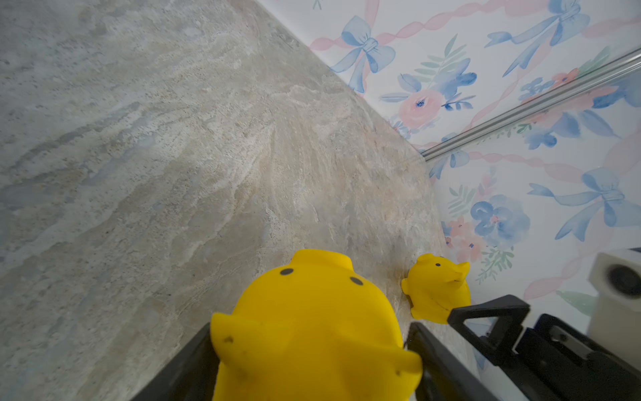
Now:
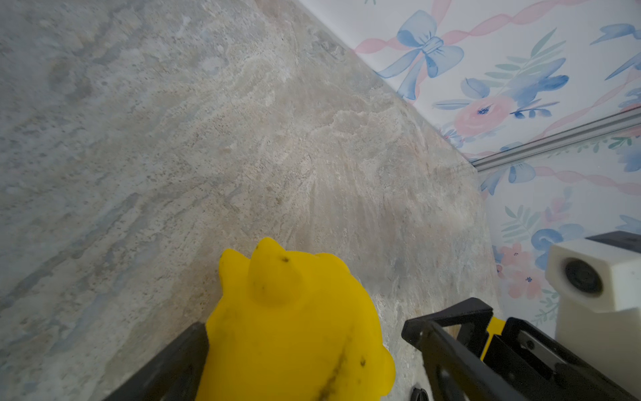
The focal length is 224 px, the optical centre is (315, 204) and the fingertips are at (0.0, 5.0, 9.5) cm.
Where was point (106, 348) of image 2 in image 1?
[118, 192]
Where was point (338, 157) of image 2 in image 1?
[294, 117]
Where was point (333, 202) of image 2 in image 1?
[290, 147]
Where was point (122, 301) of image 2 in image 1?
[129, 167]
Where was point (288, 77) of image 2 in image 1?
[251, 52]
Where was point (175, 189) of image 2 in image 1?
[166, 107]
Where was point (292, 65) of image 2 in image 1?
[255, 45]
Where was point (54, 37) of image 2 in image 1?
out of view
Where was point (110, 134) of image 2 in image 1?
[119, 61]
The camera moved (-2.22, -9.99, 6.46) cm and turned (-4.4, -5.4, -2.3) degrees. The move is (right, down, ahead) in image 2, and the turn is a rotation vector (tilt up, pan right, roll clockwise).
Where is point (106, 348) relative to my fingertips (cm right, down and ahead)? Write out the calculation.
Same point in image 1: (118, 192)
Lens distortion: small
With the camera's turn undone = (118, 192) rotated by (4.4, 5.4, 2.3) degrees = (152, 169)
Disparity in y = 169 - 348 = -179 px
Pixels from centre = 169 - 204 = -35 px
Depth = (focal length * move down - pixels from centre * move ahead) / disparity = (224 * (-9.99) - (-35) * 6.46) / (-179) = (-2237.76 - (-226.1)) / (-179) = -2011.66 / (-179) = 11.2 cm
Right of the camera ~ -10.5 cm
Down from the camera ~ 6.8 cm
From the fingertips = (right, down, depth) - fingertips = (-10.5, 6.8, 11.2) - (0.0, 5.0, 9.5) = (-10.5, 1.8, 1.7) cm
Would closing now pinch that exact spot? no
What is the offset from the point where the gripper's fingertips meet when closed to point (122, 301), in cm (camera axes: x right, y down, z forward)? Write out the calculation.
Same point in image 1: (129, 167)
Lens distortion: small
With the camera's turn undone = (129, 167) rotated by (4.4, 5.4, 2.3) degrees = (161, 146)
Disparity in y = 146 - 301 = -155 px
Pixels from centre = 146 - 204 = -58 px
Depth = (focal length * move down - pixels from centre * move ahead) / disparity = (224 * (-9.99) - (-58) * 6.46) / (-155) = (-2237.76 - (-374.68)) / (-155) = -1863.08 / (-155) = 12.0 cm
Right of the camera ~ -10.4 cm
Down from the camera ~ 4.9 cm
From the fingertips = (right, down, depth) - fingertips = (-10.4, 4.9, 12.0) - (0.0, 5.0, 9.5) = (-10.4, -0.1, 2.5) cm
Would closing now pinch that exact spot? no
